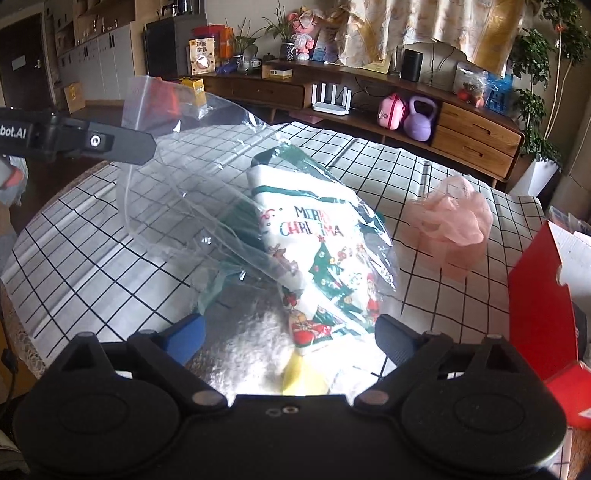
Query: How much depth separates point [159, 328] from point [337, 22]? Measure in inches.
Result: With point [159, 328] set to zero depth, point [337, 22] sits at 45.0 inches.
Query: Is point [52, 242] nearer than 30 inches to the camera or not? True or false?
Result: true
Query: What's the camera's distance to point [60, 247]? Measure in inches.
Result: The camera's distance to point [60, 247] comes out to 12.3 inches.
Query: How far is point [269, 115] away from point [337, 22]? Measure in inches.
Result: Between point [269, 115] and point [337, 22], the distance is 32.3 inches.
Query: quick q: point [253, 386] under 3 inches from the cam? True or false?
Result: false
Query: At what distance from the camera does point [261, 82] appear? Measure in inches.
Result: Point [261, 82] sits 65.5 inches from the camera.
